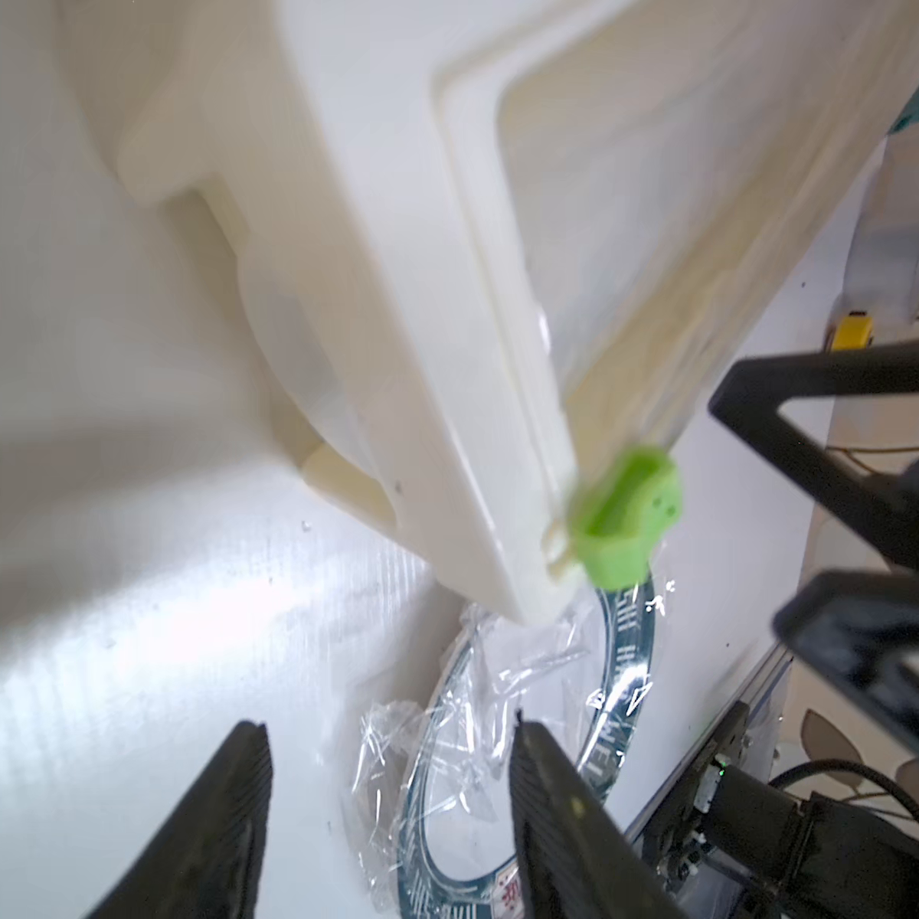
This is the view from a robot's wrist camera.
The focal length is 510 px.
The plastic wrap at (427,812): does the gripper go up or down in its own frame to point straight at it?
Down.

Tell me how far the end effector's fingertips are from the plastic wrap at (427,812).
138 mm.

